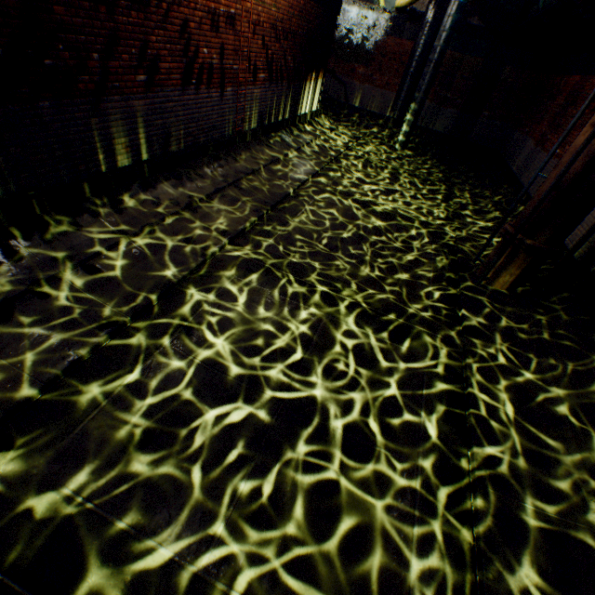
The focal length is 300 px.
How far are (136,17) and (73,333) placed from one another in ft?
17.8

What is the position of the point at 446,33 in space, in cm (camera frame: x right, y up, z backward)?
(670, 1187, -1335)

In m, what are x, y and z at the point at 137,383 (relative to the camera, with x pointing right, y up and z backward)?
(-2.06, -1.10, -3.82)

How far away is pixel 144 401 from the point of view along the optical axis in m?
3.72

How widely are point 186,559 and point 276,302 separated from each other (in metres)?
3.65

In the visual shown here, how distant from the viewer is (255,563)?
2.79m

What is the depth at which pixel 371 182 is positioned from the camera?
11.9m

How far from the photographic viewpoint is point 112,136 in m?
5.54

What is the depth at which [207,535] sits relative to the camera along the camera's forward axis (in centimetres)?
288

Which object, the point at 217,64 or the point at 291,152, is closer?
the point at 217,64

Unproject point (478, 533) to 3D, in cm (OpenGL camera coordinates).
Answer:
(194, -252, -319)

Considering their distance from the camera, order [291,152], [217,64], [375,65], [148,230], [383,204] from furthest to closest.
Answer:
[375,65] → [291,152] → [383,204] → [217,64] → [148,230]

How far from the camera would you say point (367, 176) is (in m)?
12.4

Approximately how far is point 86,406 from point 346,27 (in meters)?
22.1

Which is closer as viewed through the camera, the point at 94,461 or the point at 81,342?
the point at 94,461

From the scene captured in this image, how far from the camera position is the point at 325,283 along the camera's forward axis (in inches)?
238

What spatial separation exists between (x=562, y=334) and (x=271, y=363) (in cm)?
542

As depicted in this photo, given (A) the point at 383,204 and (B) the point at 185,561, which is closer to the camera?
(B) the point at 185,561

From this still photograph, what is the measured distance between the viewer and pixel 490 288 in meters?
6.87

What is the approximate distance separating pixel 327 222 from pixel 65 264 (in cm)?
613

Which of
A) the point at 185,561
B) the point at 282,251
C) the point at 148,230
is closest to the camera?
the point at 185,561

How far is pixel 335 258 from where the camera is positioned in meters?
7.13

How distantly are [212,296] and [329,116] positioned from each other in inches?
690
